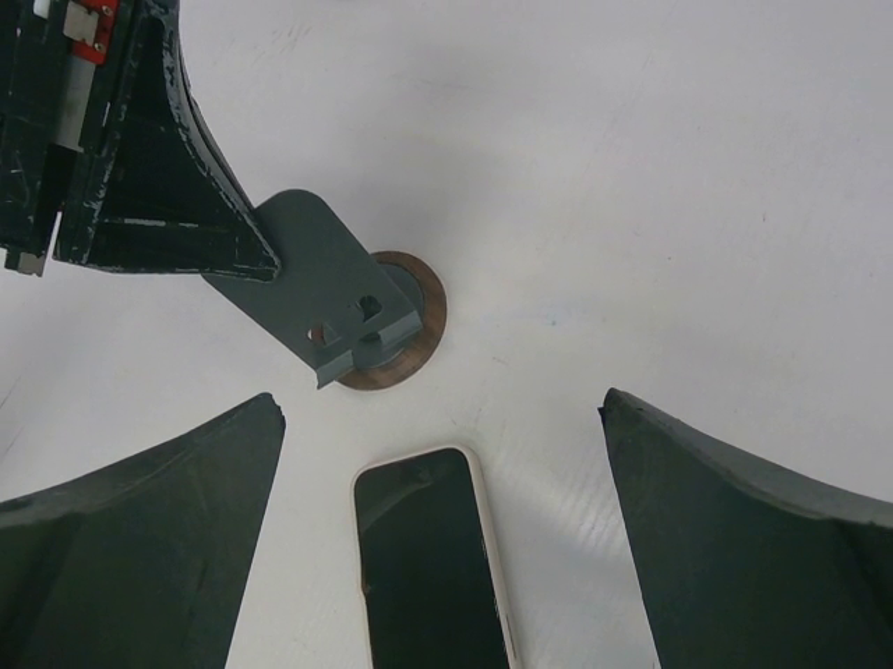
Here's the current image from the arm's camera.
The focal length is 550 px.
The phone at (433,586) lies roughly 15.9 centimeters from the fingertips.
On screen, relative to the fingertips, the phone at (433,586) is lower.
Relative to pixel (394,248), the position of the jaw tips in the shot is lower.
